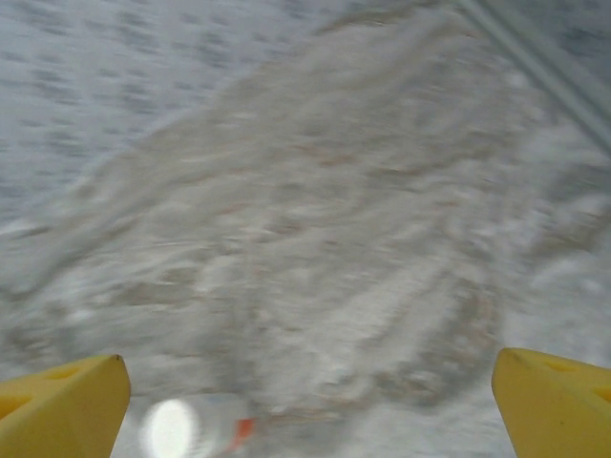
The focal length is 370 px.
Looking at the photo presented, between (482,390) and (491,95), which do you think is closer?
(482,390)

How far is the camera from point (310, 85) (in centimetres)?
42.7

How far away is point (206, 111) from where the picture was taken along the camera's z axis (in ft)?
1.541

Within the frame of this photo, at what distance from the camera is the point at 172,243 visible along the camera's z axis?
40.9 cm

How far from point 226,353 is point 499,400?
286mm

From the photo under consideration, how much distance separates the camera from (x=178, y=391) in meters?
0.344

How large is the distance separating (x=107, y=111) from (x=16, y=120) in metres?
0.099

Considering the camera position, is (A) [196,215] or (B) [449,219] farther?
(A) [196,215]

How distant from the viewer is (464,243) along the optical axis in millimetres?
306

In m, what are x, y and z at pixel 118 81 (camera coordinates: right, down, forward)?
(-0.225, -0.177, 0.442)

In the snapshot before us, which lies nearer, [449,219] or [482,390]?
[482,390]

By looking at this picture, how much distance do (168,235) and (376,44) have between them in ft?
1.040

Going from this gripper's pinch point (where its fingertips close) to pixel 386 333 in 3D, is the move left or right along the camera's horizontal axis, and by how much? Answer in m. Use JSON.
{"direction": "right", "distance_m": 0.063}

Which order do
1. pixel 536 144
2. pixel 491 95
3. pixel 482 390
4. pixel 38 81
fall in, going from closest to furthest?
pixel 482 390, pixel 536 144, pixel 491 95, pixel 38 81

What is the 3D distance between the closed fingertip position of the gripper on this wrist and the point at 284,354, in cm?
24.2

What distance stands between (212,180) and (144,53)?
0.168 meters

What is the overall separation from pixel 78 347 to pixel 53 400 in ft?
1.314

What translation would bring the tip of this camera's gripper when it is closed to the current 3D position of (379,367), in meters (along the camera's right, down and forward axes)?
(0.056, 0.074, 0.200)

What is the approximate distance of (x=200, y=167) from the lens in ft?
1.437

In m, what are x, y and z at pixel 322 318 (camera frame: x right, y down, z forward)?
(0.013, 0.077, 0.324)

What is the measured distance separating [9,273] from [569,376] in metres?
0.605

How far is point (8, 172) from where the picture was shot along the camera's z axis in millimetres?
487

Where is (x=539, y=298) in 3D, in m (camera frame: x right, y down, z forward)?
(0.173, 0.051, 0.274)

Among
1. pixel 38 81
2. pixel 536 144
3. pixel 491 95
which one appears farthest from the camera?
pixel 38 81

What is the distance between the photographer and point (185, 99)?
19.43 inches

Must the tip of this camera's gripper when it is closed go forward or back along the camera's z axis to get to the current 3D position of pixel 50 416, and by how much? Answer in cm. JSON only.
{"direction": "back", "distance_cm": 2.6}

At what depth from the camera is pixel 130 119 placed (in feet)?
1.606
